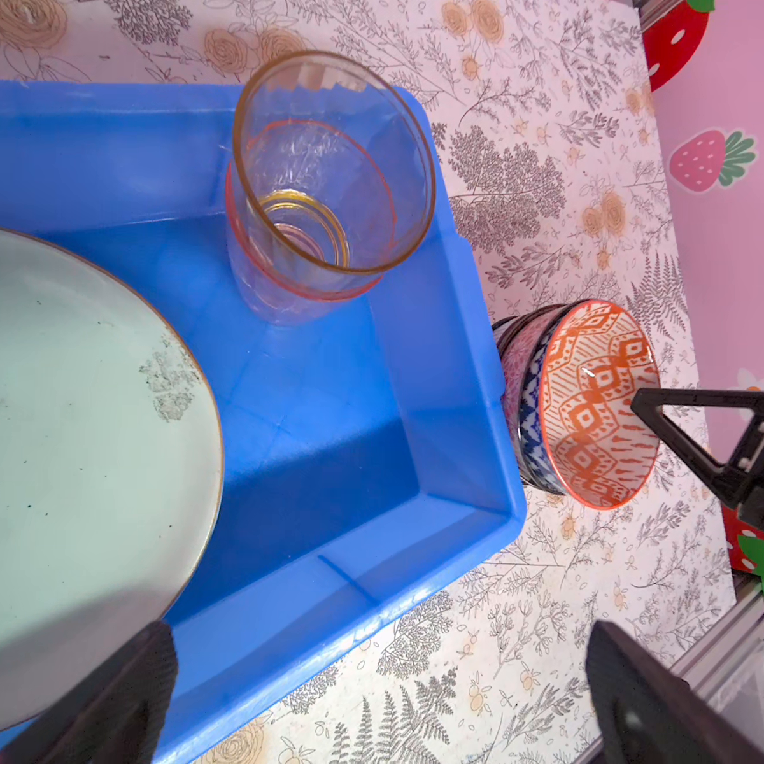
Prompt: Are the gripper and the blue plastic bin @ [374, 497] aligned to within 5 centimeters? Format: JSON
Response: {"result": false}

Prompt: How far does the arm still need to advance before the fingertips are even with the white plate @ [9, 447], in centimeters? Round it. Format: JSON
Response: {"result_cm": 11}

Prompt: Let me know the depth of the blue plastic bin. I need it in centimeters. Round it. Format: JSON
Response: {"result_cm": 31}

Prompt: How far apart sideways are the gripper tips and the orange-patterned bowl @ [599, 364], and in what direction, in centimeters? Round it. Format: JSON Count right as positive.
Response: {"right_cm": 15}

